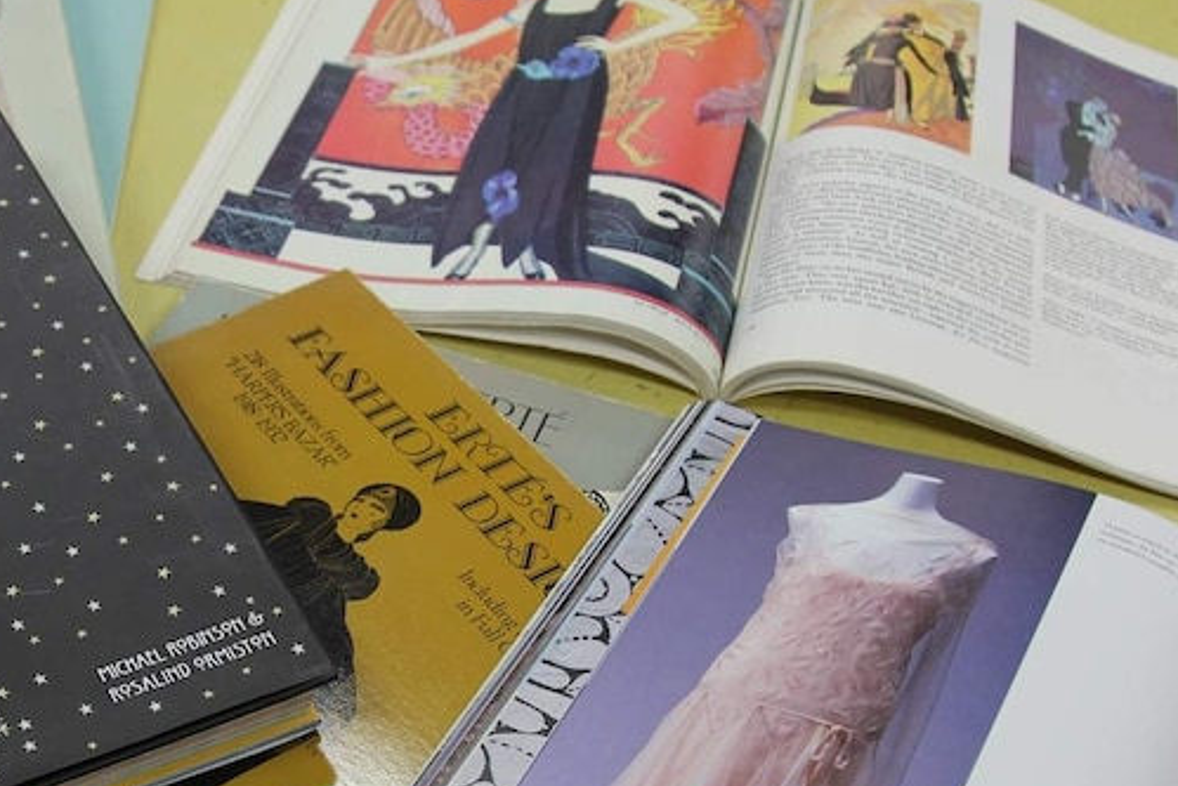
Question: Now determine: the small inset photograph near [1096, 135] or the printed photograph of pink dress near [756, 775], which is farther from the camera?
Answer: The small inset photograph.

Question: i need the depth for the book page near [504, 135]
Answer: 100.4 cm.

